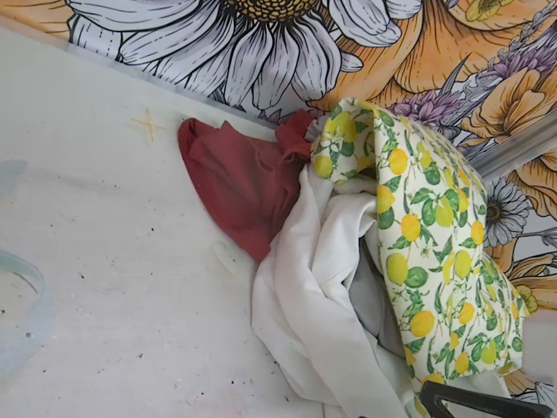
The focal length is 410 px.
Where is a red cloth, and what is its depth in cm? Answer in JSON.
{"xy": [245, 173], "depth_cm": 39.0}
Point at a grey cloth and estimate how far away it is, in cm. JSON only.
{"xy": [366, 287], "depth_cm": 37.7}
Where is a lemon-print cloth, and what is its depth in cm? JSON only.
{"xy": [460, 310], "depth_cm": 40.5}
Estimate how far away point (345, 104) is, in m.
0.36
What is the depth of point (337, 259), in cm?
34.7
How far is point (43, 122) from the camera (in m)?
0.31
